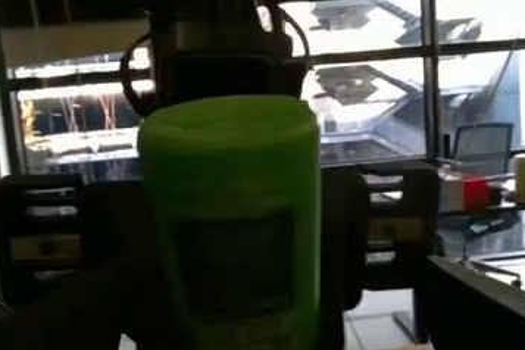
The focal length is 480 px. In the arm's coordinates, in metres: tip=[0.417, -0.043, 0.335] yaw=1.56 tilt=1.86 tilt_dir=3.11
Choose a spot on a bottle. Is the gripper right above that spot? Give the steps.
Bottle: pixel (234, 246)
Spot straight below the gripper: (282, 272)
Error right in the image ~ -0.010 m
Error up in the image ~ -0.004 m
Image right, in the arm's axes = (cos(yaw), sin(yaw)) = (cos(1.56), sin(1.56)) = (0.011, 1.000)
Image up, in the arm's axes = (-sin(yaw), cos(yaw)) = (-1.000, 0.011)
Move = error right * image right + error up * image up = -0.010 * (0.011, 1.000) + (-0.004) * (-1.000, 0.011) = (0.004, -0.010) m
Target = tip + move = (0.417, -0.043) + (0.004, -0.010) = (0.421, -0.053) m
Distance to move = sqrt(0.004**2 + (-0.010)**2) = 0.011 m
Lined up (within 0.02 m)? 0.011 < 0.02, so yes
